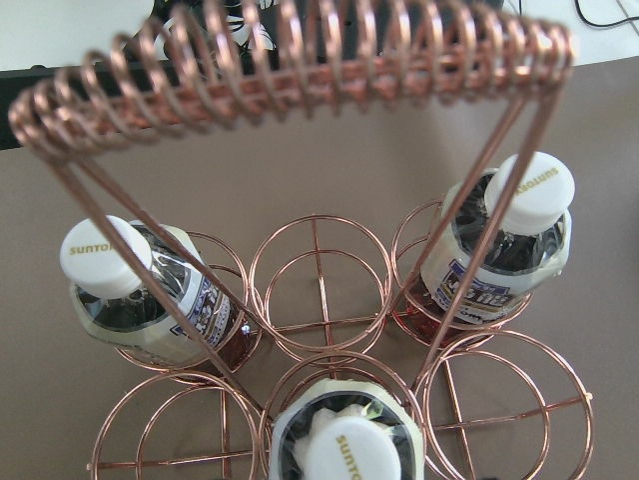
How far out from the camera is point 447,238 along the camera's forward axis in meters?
0.223

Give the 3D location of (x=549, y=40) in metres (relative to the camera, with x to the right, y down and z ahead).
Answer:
(0.037, -0.032, 0.074)

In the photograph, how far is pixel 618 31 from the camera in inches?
25.35

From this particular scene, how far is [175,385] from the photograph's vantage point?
0.367 m

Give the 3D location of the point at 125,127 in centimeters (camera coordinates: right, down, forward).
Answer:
(-3.1, -1.8, 7.5)

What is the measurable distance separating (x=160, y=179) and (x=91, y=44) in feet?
1.191

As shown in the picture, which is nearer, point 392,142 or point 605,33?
point 392,142

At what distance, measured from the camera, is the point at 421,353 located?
36.9 cm

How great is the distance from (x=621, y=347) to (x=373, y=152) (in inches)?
10.51

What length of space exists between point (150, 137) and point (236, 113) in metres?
0.015

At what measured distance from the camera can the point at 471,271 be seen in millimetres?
139

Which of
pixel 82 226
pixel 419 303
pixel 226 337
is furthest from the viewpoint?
pixel 419 303

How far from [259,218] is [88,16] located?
0.510 metres

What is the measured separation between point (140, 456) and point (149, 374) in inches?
2.93

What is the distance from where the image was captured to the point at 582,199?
0.421 m

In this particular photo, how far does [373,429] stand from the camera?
0.490 feet

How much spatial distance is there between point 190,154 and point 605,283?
39.4cm

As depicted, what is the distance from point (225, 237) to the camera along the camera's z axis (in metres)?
0.422

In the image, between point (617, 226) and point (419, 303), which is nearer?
point (419, 303)

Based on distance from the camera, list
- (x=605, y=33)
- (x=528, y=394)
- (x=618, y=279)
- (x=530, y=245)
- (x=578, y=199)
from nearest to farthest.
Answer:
(x=530, y=245)
(x=528, y=394)
(x=618, y=279)
(x=578, y=199)
(x=605, y=33)

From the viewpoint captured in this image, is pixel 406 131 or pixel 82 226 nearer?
pixel 82 226

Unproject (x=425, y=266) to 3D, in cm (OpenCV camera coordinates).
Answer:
(6.2, 1.4, 27.2)

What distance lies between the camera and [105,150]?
0.258 feet
